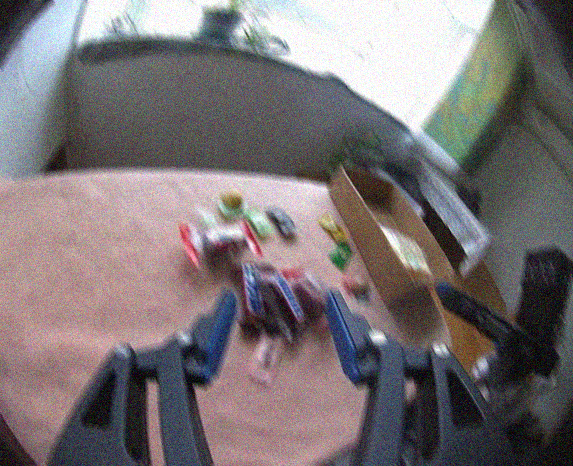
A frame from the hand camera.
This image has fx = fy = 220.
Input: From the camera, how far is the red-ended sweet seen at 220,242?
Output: around 21.6 cm
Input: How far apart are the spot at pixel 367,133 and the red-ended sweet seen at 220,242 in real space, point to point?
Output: around 89.2 cm
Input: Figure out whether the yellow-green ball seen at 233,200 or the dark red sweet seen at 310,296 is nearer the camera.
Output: the dark red sweet
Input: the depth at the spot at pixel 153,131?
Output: around 55.8 cm
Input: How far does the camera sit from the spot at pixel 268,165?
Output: around 86.6 cm
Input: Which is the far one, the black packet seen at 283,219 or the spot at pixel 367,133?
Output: the spot at pixel 367,133
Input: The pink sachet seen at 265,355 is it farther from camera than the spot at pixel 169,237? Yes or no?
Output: no
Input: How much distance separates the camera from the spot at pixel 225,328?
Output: around 9.5 cm
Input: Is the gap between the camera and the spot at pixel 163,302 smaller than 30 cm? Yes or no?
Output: yes
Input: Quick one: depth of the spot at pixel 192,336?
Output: around 7.6 cm
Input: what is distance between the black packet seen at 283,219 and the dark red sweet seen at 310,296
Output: around 12.3 cm
